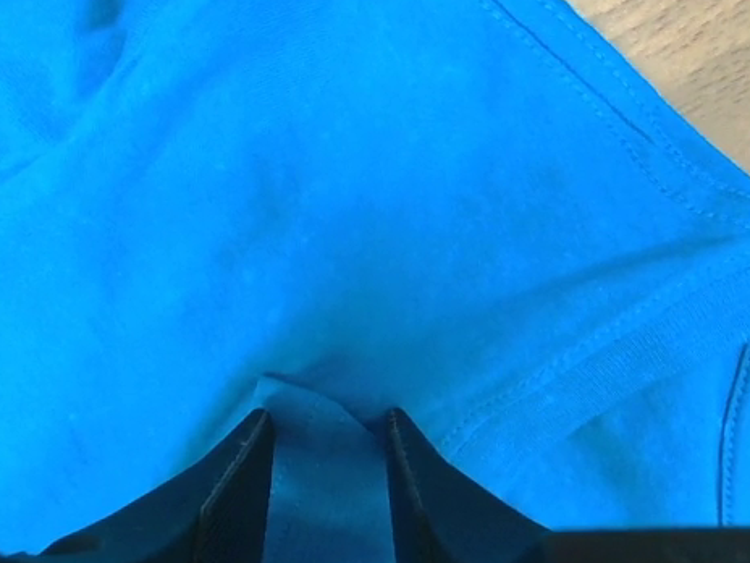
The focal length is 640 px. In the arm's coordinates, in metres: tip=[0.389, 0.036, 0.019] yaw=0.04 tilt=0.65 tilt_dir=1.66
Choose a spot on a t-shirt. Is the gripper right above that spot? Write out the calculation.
T-shirt: at (155, 193)
Where the gripper would land: (326, 423)
Gap right in the picture ≈ -0.036 m
Gap up in the picture ≈ 0.053 m
Picture right, in the arm's axes = (cos(yaw), sin(yaw)) = (cos(0.04), sin(0.04)) = (0.999, 0.040)
Picture up, in the arm's axes = (-sin(yaw), cos(yaw)) = (-0.040, 0.999)
Move = gap right · picture right + gap up · picture up = -0.036 · (0.999, 0.040) + 0.053 · (-0.040, 0.999) = (-0.038, 0.052) m
Goal = tip + move = (0.389, 0.036) + (-0.038, 0.052) = (0.351, 0.088) m
Distance to move = √((-0.038)² + 0.052²) = 0.064 m
Lined up (within 0.02 m)? 0.064 ≥ 0.02, so no
